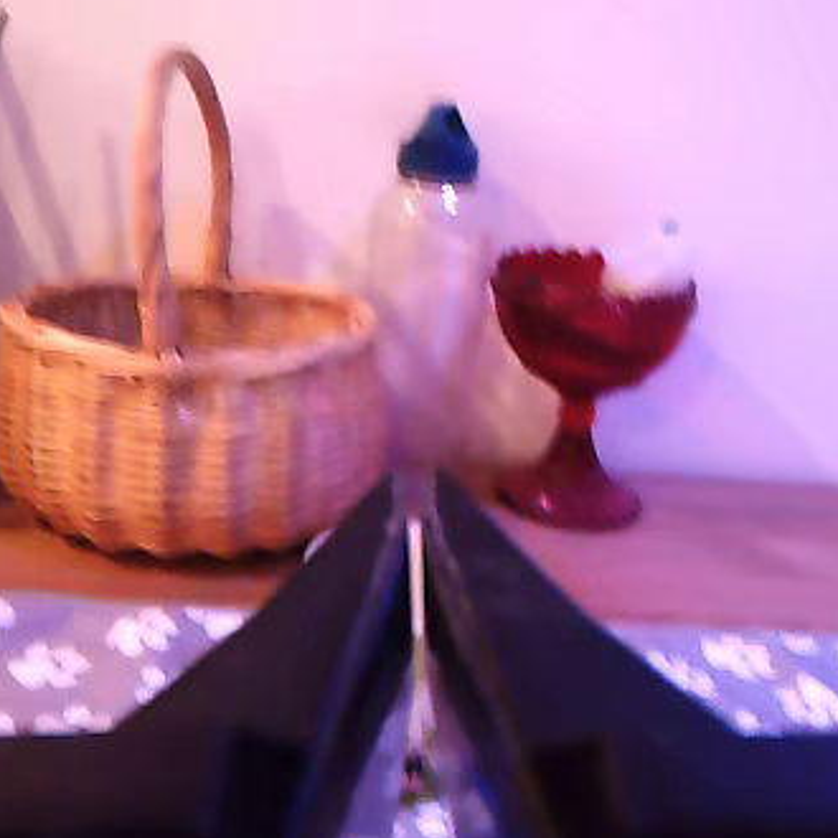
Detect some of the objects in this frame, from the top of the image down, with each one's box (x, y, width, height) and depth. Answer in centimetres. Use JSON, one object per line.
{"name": "clear plastic bottle", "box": [368, 104, 125, 363], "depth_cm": 73.6}
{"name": "red glass goblet", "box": [493, 249, 203, 282], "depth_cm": 66.2}

